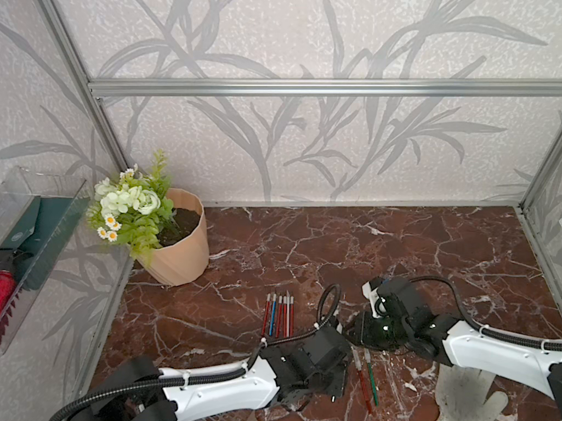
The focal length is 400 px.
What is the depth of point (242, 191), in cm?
124.0
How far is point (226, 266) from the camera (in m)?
1.09
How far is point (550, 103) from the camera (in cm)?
101.9
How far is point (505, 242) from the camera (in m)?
1.15
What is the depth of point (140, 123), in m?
1.05
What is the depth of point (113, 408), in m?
0.47
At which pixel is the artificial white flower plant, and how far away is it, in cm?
(131, 204), 80.3 cm
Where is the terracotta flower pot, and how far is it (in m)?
(183, 255), 0.915 m
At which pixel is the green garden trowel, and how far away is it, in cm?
(44, 224), 75.4 cm
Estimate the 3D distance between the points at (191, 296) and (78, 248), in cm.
28.4
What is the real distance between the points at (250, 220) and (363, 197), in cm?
35.5
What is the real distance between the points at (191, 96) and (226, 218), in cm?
35.8
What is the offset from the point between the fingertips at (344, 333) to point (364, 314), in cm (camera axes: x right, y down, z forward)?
3.5, -5.7, -8.9
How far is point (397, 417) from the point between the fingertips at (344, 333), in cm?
20.3
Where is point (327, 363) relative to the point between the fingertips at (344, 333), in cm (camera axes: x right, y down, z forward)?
-4.2, 0.3, -20.6
